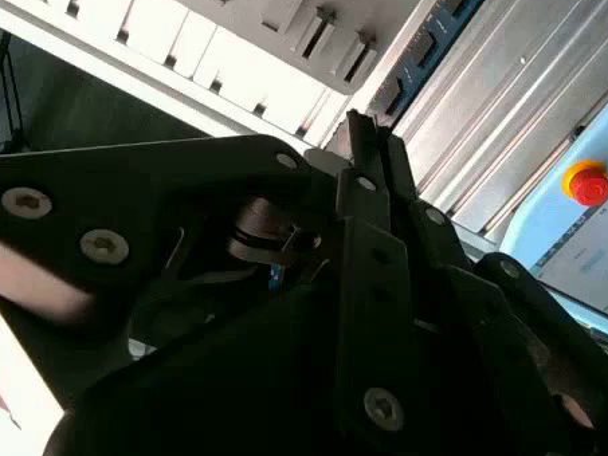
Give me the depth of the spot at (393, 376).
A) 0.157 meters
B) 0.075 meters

B)

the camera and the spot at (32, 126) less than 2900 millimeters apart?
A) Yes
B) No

A)

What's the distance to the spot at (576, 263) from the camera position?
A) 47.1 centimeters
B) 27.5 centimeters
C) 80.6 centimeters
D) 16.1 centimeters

A)

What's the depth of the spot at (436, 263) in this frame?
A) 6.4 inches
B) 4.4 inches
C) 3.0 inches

B)

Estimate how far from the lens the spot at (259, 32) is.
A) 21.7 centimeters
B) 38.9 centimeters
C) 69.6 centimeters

B)

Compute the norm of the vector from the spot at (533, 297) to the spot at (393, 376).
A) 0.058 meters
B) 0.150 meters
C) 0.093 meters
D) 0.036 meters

A)

